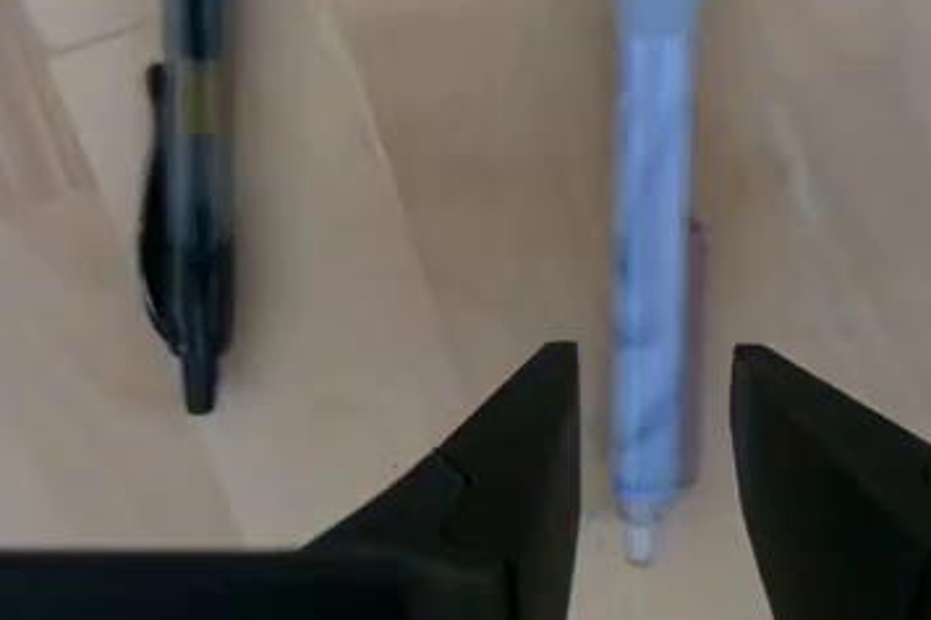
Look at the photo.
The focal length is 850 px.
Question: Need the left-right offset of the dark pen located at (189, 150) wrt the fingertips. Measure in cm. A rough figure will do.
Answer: left by 7 cm

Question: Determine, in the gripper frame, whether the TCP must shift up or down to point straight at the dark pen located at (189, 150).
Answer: up

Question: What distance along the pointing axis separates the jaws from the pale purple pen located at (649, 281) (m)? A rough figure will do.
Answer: ~0.02 m

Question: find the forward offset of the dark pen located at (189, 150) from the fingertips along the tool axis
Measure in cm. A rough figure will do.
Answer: ~3 cm

